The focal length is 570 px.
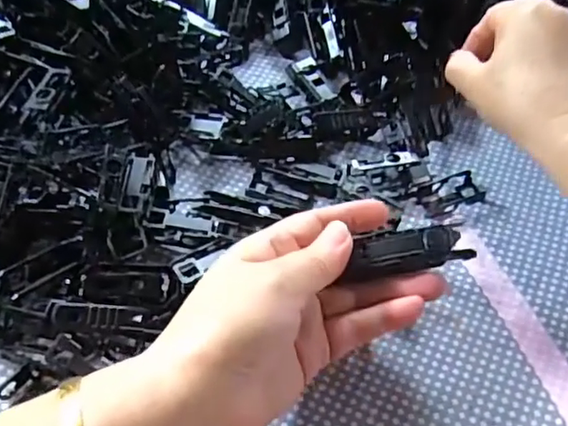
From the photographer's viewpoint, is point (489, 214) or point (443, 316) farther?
point (489, 214)

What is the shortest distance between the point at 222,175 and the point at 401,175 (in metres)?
0.11

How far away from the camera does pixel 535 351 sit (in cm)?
29.1

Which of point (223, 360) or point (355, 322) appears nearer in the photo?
point (223, 360)

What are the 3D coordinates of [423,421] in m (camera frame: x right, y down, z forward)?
(0.066, 0.099, 0.268)

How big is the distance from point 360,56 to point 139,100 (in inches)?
6.09

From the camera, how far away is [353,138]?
0.37 meters

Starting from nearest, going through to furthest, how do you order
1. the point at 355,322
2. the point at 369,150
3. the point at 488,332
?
the point at 355,322
the point at 488,332
the point at 369,150

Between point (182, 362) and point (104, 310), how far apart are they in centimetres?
8.3

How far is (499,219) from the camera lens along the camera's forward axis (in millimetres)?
338

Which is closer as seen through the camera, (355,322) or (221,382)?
(221,382)

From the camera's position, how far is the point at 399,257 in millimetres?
259

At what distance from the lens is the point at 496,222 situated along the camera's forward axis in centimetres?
33.6

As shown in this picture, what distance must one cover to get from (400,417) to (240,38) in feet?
0.91

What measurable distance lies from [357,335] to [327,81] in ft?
0.66

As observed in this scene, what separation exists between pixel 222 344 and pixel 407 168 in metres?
0.19

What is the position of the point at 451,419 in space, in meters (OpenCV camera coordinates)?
(0.080, 0.098, 0.269)

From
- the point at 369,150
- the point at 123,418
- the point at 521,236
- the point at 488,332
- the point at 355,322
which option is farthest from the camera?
the point at 369,150

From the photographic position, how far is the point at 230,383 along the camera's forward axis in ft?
0.68

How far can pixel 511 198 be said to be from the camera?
34.7cm

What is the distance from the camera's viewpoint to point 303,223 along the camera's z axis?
26.4cm

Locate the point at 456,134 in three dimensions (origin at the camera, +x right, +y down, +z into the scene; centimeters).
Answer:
(11.4, -5.2, 37.5)

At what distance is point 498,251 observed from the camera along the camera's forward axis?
0.33 m
